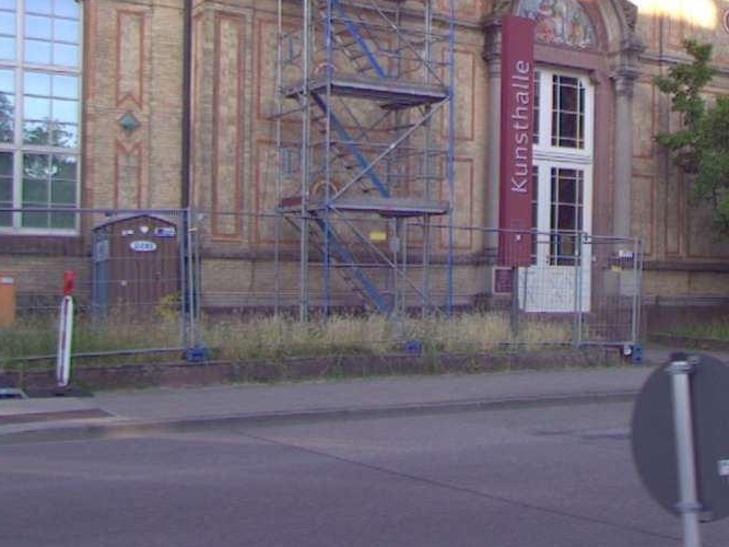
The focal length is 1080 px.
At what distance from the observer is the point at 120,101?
19683mm

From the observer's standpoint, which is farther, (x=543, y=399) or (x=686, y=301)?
(x=686, y=301)

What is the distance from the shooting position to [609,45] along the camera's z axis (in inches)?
944

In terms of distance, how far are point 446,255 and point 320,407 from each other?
984 cm

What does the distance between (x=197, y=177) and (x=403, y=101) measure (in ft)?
15.0

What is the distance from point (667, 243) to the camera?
82.7 ft

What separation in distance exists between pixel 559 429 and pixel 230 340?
554cm

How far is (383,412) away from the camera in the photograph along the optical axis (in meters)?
12.4

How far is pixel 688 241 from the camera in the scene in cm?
2572

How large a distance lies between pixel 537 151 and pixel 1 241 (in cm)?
1135

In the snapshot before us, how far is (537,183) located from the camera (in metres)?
23.7

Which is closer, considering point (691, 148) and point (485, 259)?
point (485, 259)

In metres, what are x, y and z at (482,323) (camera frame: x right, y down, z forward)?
(1.99, 0.81, 17.92)

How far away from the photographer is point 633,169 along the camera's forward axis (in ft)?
81.3

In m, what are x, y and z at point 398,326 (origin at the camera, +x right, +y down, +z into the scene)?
(0.54, 0.80, 16.79)

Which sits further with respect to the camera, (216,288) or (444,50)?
(444,50)

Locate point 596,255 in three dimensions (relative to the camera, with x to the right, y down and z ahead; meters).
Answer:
(5.27, -0.40, 24.06)

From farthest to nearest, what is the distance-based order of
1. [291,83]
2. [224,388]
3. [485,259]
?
[485,259] > [291,83] > [224,388]

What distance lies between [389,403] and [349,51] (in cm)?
930

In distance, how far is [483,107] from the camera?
877 inches

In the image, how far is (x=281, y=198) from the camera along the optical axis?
19.3 m

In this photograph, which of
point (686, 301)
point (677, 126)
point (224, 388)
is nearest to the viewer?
point (224, 388)

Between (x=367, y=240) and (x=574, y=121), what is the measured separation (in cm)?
820
